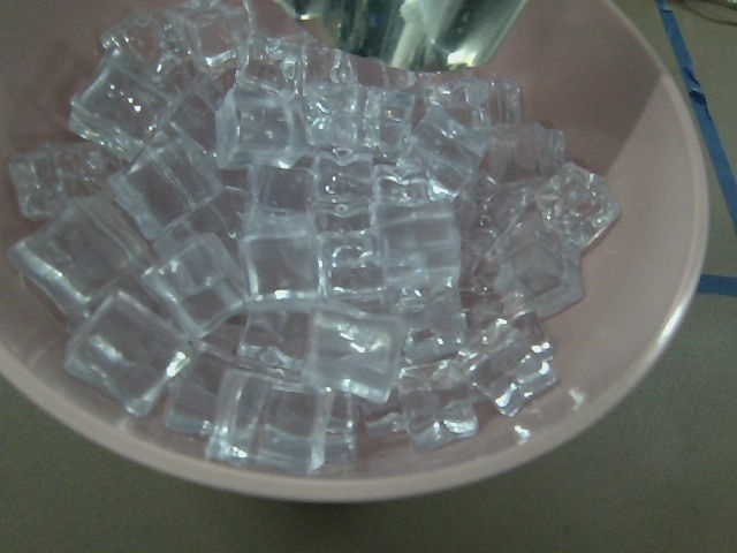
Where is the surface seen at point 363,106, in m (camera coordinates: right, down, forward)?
(-0.002, -0.062, 0.191)

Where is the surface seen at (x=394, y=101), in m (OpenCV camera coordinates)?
(0.009, -0.064, 0.194)

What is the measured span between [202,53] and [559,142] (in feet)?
0.441

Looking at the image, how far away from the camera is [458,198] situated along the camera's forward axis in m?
0.188

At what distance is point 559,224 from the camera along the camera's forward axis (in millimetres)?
183

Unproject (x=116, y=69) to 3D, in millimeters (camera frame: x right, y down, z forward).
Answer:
(-79, -66, 168)

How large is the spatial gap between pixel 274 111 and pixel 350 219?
46 mm

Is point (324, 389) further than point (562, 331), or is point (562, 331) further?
point (562, 331)

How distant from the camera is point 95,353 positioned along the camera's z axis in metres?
0.127

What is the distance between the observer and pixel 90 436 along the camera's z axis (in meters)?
0.095

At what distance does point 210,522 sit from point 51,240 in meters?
0.103

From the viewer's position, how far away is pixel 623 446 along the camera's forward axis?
0.209 meters

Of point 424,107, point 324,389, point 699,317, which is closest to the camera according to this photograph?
point 324,389

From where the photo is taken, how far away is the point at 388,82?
207 mm

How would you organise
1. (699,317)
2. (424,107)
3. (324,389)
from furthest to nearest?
(699,317)
(424,107)
(324,389)

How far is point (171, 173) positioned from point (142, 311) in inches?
2.02

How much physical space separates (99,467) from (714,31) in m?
0.415

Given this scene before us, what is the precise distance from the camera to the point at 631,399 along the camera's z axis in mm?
219

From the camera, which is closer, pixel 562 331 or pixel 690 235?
pixel 690 235

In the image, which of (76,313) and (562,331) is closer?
(76,313)

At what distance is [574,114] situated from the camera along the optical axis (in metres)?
0.191

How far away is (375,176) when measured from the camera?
186 mm

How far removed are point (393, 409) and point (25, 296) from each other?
9.9 cm
